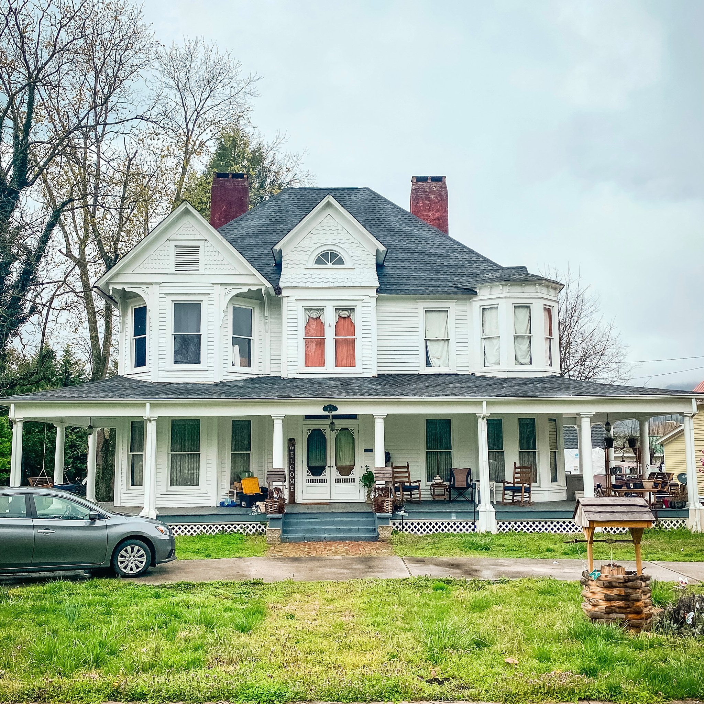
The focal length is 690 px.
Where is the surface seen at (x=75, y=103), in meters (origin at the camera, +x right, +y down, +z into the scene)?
(-10.29, -9.23, 25.64)

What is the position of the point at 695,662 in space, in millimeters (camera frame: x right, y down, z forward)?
(3315, 2993, 6660)

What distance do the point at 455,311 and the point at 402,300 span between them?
1.62 metres

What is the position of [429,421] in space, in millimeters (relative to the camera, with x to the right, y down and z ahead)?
(2248, 2009, 20016)

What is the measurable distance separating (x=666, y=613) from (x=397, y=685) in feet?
12.0

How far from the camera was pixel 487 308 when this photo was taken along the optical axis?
2028cm

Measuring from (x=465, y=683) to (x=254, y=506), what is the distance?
1171 cm

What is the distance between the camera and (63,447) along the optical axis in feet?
64.1

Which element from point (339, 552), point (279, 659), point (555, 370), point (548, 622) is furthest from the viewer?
point (555, 370)

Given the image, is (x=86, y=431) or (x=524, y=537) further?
(x=86, y=431)

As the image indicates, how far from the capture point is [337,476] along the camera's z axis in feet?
63.7

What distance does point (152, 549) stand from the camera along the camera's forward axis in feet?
38.4

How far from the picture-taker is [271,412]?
17125 millimetres

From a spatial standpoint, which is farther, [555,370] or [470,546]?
[555,370]

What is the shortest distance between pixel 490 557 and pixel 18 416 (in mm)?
11451

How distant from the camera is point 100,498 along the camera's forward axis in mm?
25672

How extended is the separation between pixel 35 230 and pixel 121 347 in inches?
254

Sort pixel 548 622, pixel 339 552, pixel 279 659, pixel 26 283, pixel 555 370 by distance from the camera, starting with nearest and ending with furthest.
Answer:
pixel 279 659, pixel 548 622, pixel 339 552, pixel 555 370, pixel 26 283

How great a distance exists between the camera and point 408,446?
1991 cm

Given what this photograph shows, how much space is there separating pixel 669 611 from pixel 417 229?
55.8 ft

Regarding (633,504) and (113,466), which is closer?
(633,504)

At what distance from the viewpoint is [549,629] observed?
7.91 m

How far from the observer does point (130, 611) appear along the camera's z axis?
884 cm
